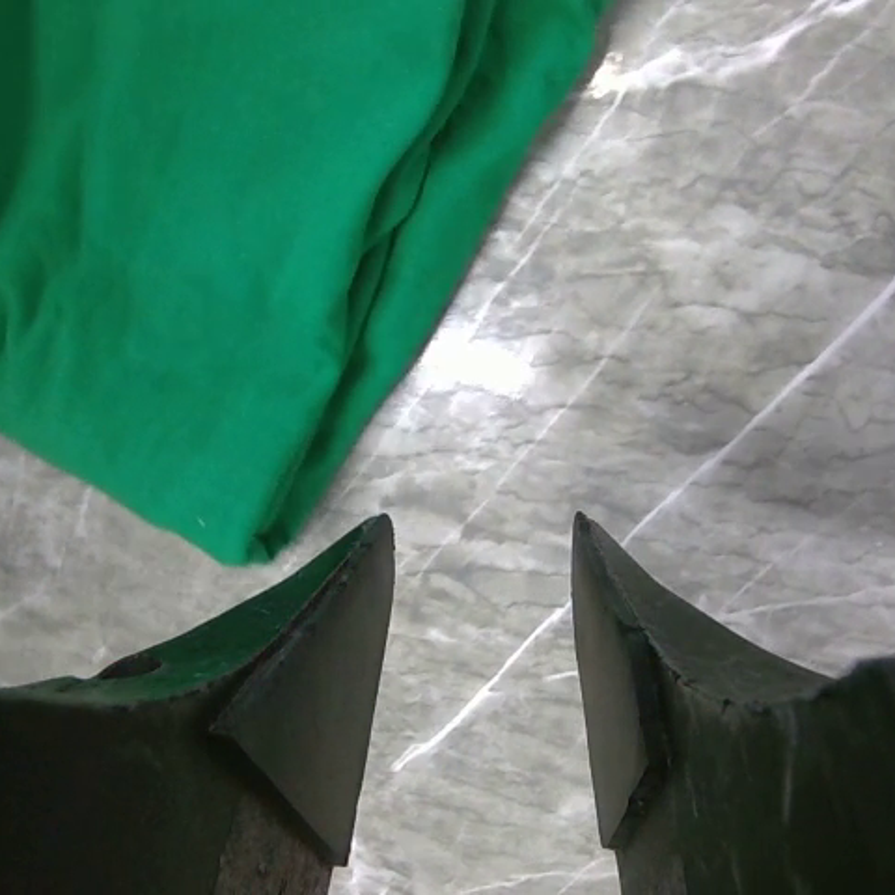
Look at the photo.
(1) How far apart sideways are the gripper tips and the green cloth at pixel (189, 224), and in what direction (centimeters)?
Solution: 8.4cm to the left, approximately.
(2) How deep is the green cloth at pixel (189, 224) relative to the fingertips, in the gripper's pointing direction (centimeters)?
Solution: 9.6cm along the approach axis.
